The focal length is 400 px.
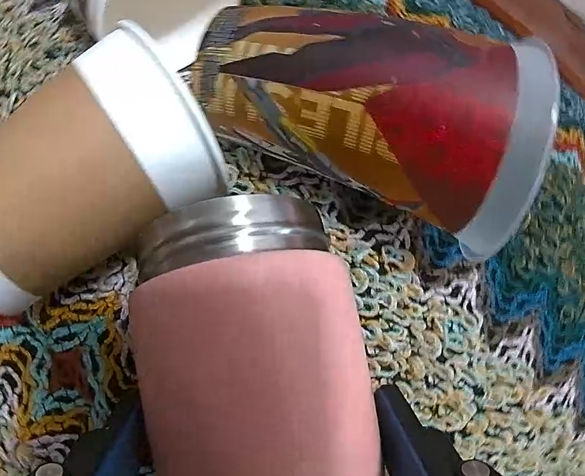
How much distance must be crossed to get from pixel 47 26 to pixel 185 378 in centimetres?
20.7

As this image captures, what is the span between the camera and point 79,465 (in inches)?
2.61

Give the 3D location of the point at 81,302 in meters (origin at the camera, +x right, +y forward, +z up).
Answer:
(-0.074, 0.124, -0.021)

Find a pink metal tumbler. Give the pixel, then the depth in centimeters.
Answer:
(258, 388), 7.7 centimeters

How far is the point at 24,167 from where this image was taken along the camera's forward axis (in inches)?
3.20

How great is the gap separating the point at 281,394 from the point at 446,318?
91 mm

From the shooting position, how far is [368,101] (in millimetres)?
101

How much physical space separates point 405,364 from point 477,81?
0.098m

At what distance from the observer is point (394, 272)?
0.146 meters

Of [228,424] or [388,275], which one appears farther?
[388,275]

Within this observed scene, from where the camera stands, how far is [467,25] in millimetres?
212

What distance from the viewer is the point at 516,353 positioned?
144 millimetres

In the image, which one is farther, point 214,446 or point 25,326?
point 25,326

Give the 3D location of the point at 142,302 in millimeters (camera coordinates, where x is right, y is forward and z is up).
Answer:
(-36, 90, -15)

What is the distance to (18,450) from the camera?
0.334ft

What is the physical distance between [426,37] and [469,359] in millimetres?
116

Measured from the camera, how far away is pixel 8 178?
0.265 feet

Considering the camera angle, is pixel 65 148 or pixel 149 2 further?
pixel 149 2
